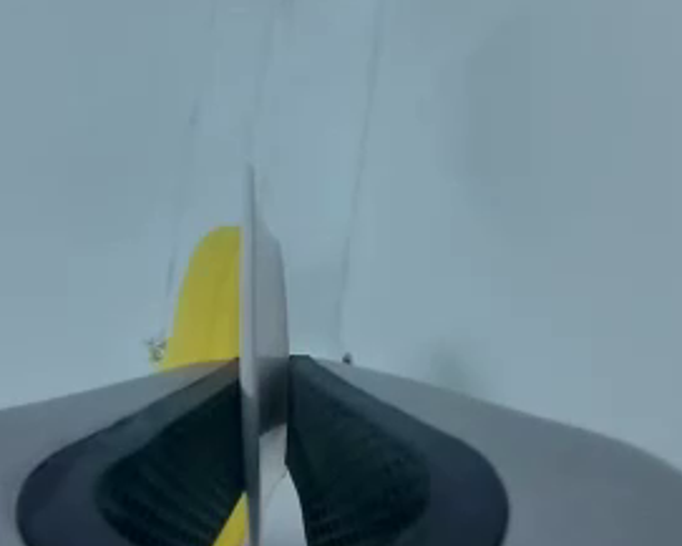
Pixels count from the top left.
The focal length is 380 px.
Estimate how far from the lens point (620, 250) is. 187 mm
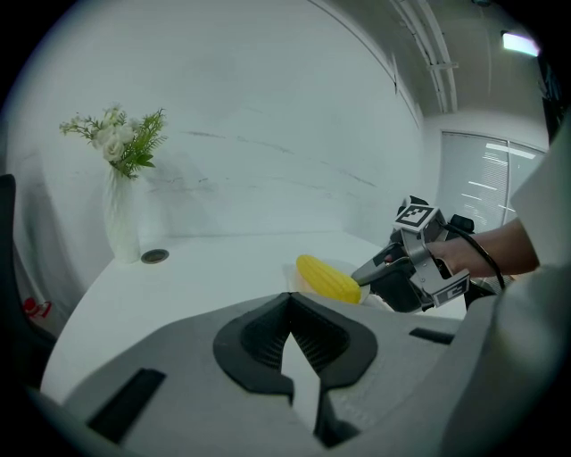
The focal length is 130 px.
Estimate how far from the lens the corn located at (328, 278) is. 226 mm
